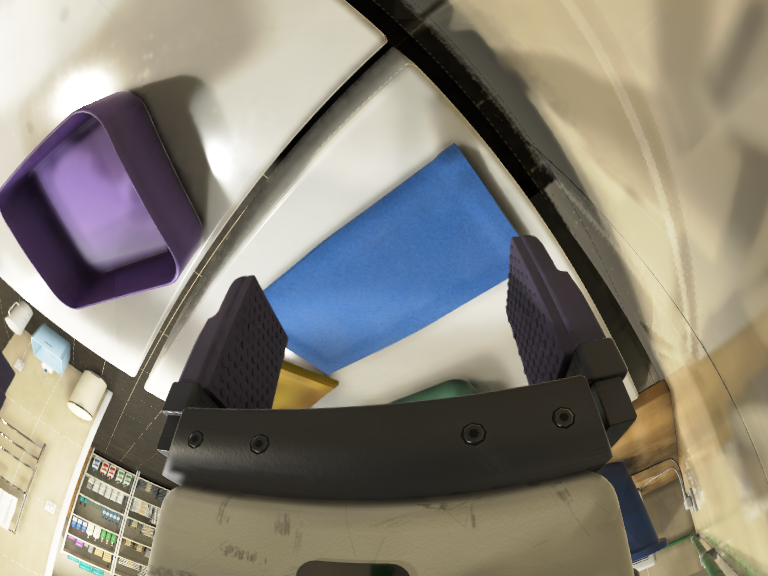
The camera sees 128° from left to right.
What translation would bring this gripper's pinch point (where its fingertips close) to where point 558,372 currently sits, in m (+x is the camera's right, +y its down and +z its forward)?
(0.045, 0.020, -0.052)

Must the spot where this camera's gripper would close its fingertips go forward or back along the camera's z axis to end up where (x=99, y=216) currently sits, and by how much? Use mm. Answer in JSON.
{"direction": "forward", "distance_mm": 104}

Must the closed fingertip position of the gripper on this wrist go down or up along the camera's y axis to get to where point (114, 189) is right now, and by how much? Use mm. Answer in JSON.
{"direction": "up", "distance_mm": 86}

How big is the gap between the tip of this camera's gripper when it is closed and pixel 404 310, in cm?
16.8

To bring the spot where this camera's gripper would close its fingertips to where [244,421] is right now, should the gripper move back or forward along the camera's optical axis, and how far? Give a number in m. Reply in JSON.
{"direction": "back", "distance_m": 0.063}

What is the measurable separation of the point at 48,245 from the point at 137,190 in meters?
0.199

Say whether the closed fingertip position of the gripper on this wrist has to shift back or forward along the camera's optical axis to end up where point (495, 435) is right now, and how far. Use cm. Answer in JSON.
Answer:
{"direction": "back", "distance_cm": 7.5}

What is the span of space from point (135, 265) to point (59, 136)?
0.146 meters

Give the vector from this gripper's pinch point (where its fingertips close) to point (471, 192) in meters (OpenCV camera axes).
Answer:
(0.058, -0.067, 0.089)

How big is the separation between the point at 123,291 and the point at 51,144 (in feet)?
0.478

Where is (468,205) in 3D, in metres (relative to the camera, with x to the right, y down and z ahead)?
(0.059, -0.057, 0.229)

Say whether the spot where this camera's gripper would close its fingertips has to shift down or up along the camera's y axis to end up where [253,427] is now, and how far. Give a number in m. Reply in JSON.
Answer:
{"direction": "down", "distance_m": 0.028}

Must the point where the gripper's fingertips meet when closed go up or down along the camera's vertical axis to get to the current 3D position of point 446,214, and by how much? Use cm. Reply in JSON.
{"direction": "up", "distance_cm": 5.4}

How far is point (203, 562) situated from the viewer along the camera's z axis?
4.3cm

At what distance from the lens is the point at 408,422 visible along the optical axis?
62 millimetres

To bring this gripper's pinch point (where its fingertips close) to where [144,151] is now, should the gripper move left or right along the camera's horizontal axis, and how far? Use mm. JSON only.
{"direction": "left", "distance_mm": 163}

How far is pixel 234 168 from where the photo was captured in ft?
0.723

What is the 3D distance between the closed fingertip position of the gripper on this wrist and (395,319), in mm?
176

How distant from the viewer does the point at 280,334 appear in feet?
0.463

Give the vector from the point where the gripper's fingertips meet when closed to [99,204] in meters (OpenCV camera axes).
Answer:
(-0.257, -0.077, 0.096)
